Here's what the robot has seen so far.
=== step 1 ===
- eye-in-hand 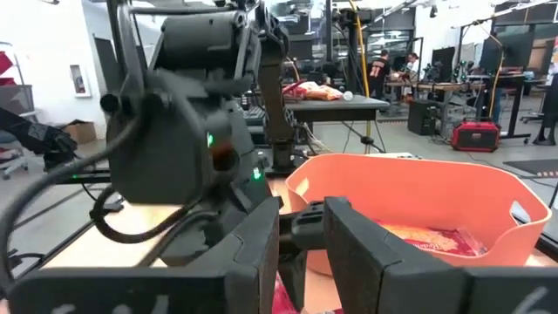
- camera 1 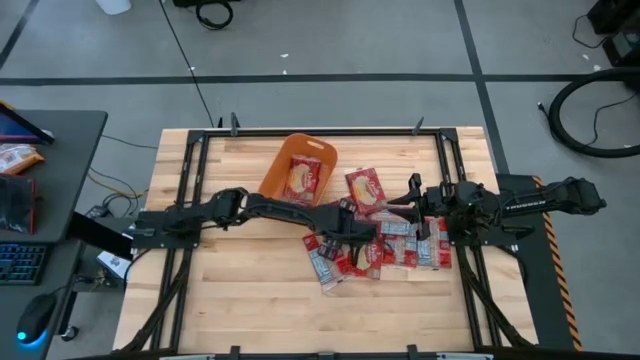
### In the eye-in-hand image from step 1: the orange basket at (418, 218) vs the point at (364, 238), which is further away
The orange basket at (418, 218)

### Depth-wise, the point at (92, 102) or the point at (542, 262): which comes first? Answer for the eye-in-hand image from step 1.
The point at (542, 262)

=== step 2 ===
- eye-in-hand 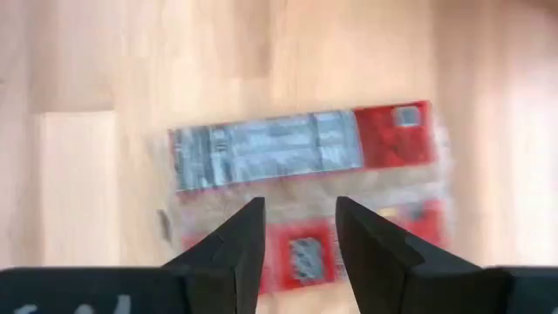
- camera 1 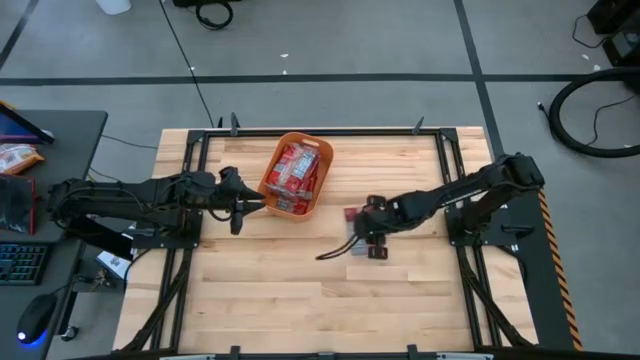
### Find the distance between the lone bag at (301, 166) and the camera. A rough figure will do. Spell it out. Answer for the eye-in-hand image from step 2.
Seven inches

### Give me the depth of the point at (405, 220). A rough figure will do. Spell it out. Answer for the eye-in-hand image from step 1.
Eighteen inches

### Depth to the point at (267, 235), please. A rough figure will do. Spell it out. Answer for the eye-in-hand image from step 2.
Seven inches

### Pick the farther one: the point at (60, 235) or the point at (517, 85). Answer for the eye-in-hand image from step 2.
The point at (517, 85)

